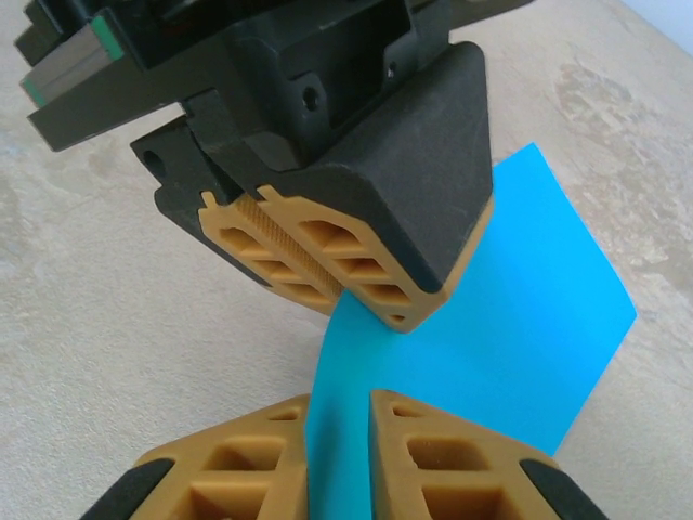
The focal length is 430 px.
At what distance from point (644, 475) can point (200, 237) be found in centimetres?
19.0

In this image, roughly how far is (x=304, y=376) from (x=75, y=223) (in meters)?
0.105

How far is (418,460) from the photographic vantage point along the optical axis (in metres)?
0.073

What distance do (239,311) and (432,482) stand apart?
0.375ft

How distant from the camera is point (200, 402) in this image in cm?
14.2

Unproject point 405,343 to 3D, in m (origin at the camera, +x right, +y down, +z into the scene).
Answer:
(0.018, 0.025, 0.124)

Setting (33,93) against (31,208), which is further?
(31,208)

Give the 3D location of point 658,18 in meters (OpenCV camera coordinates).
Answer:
(0.284, -0.215, 0.382)

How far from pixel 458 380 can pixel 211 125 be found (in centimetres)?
11.9

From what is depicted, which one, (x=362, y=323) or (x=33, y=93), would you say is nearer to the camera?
(x=33, y=93)

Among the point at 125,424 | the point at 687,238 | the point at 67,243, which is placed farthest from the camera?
the point at 687,238

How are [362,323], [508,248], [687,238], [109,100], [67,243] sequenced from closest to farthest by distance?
[109,100]
[362,323]
[67,243]
[508,248]
[687,238]

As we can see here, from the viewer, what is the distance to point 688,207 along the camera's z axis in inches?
10.20

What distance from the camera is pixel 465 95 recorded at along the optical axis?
0.085 metres

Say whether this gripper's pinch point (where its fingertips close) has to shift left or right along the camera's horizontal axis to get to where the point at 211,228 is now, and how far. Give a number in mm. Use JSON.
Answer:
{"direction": "left", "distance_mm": 30}

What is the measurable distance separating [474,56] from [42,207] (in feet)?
0.528

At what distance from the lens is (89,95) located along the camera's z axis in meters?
0.071

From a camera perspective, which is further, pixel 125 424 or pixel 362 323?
pixel 125 424

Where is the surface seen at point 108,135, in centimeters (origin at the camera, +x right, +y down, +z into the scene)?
(-10.2, -5.3, 18.4)

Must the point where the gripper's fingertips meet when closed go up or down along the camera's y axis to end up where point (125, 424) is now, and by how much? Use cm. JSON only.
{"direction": "down", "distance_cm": 1.9}

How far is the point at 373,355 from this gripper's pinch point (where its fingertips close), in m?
0.019

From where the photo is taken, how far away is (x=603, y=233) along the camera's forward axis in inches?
9.04

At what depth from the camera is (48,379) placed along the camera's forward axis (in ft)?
0.439

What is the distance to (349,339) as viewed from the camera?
10.0 cm

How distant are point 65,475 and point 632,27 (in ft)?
1.593

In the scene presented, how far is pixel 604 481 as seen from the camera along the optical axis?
162 millimetres

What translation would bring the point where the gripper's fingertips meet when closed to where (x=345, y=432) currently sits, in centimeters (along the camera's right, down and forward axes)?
(0.0, 0.6, 0.2)
